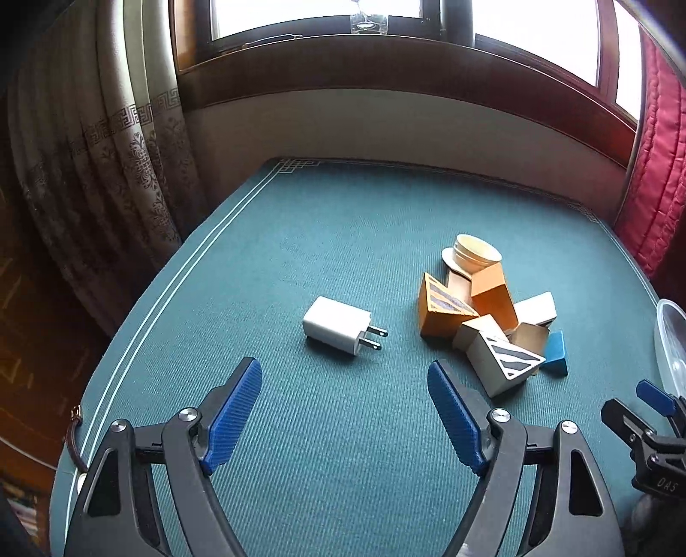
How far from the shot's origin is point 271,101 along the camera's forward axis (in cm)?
41.0

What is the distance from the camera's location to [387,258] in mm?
264

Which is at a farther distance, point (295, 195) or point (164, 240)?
point (164, 240)

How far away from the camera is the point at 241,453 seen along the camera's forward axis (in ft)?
0.444

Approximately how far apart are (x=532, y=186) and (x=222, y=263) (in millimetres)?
607

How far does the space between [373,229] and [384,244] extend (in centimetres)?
3.0

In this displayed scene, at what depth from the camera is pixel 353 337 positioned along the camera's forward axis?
0.174m

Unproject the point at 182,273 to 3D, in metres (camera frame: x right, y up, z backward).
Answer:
(-0.180, 0.019, -0.256)

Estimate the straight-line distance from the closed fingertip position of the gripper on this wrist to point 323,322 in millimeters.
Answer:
56

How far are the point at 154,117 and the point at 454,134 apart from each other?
63.5cm

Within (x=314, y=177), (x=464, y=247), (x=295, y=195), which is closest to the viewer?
(x=464, y=247)

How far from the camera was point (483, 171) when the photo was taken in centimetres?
44.7

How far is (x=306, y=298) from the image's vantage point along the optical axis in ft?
0.750

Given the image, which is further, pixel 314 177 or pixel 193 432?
pixel 314 177

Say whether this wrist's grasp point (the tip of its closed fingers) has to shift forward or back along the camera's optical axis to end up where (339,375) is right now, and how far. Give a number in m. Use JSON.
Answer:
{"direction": "forward", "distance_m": 0.047}

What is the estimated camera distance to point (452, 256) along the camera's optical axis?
0.777ft

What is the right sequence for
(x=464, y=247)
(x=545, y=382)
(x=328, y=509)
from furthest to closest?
1. (x=464, y=247)
2. (x=545, y=382)
3. (x=328, y=509)

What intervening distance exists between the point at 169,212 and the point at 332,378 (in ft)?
1.989

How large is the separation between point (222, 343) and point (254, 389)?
0.348ft

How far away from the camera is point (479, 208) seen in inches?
13.64

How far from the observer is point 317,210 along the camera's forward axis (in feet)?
1.110

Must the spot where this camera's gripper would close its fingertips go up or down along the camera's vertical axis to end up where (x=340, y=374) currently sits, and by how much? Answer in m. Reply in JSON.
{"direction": "down", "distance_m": 0.024}

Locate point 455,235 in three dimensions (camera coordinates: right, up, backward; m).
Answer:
(0.135, 0.066, -0.294)

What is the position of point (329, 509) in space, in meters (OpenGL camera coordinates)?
(-0.008, -0.126, -0.113)

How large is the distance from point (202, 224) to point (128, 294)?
65.0 cm

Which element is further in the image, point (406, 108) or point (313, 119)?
point (313, 119)

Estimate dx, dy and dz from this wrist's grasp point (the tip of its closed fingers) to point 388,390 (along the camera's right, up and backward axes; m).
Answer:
(0.031, -0.033, -0.037)
